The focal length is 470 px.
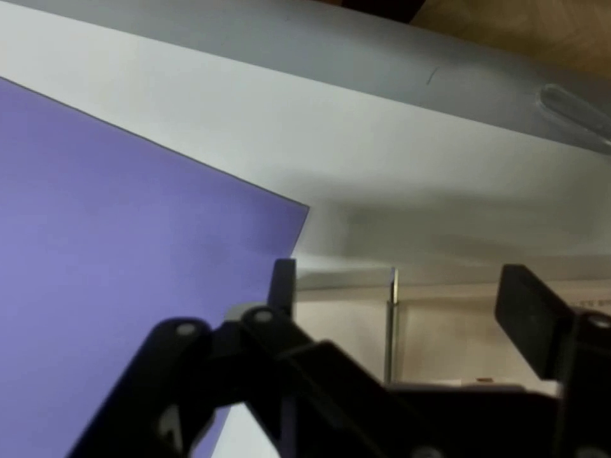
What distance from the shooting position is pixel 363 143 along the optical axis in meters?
0.21

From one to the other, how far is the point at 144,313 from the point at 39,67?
0.377 ft

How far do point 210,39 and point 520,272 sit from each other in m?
0.15

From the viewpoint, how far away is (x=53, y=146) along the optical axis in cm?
20.4

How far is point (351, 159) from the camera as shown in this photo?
0.21 m

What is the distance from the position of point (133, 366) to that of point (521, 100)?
189mm

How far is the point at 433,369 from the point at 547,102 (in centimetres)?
12.6

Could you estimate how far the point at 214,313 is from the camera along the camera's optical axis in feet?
0.70

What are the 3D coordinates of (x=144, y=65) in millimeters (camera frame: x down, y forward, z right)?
(-70, 201, -69)

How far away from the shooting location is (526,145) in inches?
8.14

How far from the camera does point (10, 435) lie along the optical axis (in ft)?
0.72

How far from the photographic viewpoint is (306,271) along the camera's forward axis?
0.701 ft

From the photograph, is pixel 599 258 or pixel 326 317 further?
pixel 599 258

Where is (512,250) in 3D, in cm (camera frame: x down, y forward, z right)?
(1.0, 21.3, 9.5)

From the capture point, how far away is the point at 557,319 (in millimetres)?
125

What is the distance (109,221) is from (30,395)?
90mm

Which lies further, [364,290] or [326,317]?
[364,290]

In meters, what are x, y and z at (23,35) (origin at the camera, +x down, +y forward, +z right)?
(-0.081, 0.199, -0.118)

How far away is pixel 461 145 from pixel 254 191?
9.4cm

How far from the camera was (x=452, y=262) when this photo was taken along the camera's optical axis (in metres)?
0.21
